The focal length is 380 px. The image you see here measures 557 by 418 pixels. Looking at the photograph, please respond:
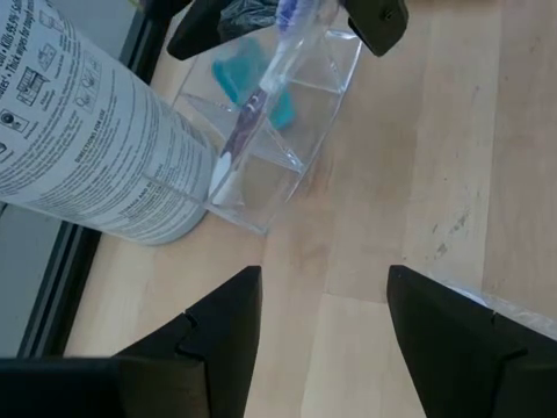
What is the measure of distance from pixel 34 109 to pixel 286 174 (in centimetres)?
16.3

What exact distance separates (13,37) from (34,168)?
0.058 m

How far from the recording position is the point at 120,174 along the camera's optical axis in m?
0.217

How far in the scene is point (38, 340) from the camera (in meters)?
0.305

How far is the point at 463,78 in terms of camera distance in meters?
0.252

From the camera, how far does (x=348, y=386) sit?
224 millimetres

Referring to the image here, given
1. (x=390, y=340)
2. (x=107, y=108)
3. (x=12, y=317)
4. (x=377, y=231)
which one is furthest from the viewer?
(x=12, y=317)

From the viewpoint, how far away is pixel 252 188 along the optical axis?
0.950 ft

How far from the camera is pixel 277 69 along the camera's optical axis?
0.206 m

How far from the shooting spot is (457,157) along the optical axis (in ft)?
0.782

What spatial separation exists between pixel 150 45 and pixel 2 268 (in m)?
1.710

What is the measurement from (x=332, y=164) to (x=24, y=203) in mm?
190

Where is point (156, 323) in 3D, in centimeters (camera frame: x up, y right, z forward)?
(-8.7, -9.3, 28.8)

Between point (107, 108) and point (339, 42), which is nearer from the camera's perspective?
point (107, 108)

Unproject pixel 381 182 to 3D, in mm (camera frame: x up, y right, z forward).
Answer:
(18, 70, 253)

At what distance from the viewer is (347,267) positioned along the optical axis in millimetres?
245

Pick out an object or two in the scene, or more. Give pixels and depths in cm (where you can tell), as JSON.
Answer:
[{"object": "toothbrush", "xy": [245, 128], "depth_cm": 21.4}, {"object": "clear plastic cup", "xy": [313, 110]}, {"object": "teal tube", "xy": [237, 70], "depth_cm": 23.7}, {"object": "tall labelled jar", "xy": [42, 116], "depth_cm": 17.1}]

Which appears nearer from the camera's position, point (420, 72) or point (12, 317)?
point (420, 72)
